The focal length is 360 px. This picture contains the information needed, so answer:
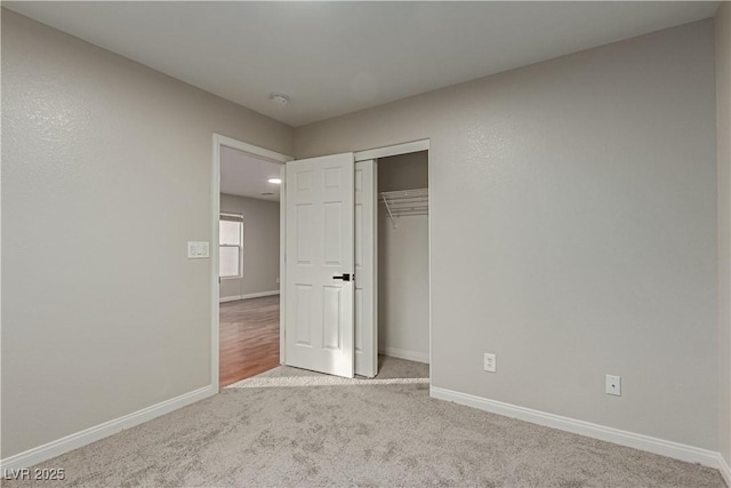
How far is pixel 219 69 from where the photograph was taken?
2496mm

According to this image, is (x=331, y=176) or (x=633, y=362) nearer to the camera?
(x=633, y=362)

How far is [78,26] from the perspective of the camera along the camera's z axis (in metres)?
2.01

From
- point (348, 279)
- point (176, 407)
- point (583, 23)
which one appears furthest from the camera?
point (348, 279)

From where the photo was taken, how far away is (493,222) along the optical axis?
2.56 m

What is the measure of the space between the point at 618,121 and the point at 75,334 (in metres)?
3.47

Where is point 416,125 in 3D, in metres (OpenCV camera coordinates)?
(0.41, -0.97, 2.92)

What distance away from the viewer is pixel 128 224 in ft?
7.70

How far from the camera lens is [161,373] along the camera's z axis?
8.29ft

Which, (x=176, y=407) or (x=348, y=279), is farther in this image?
(x=348, y=279)

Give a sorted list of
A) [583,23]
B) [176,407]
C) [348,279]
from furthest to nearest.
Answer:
[348,279]
[176,407]
[583,23]

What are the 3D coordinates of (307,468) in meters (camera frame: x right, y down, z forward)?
(-0.30, 1.18, 1.89)

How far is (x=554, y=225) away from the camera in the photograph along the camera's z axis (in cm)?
234

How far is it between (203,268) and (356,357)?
60.9 inches

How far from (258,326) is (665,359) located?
4.82 meters

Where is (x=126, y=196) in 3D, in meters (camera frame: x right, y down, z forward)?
(-1.56, -0.31, 2.34)

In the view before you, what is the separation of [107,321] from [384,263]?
2.54 m

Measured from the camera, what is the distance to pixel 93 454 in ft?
6.66

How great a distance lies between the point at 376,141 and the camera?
3.13 meters

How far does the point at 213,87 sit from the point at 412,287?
2582 millimetres

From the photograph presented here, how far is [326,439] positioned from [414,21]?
248 centimetres

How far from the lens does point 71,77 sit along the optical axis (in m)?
2.10

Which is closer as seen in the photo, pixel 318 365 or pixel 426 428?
pixel 426 428
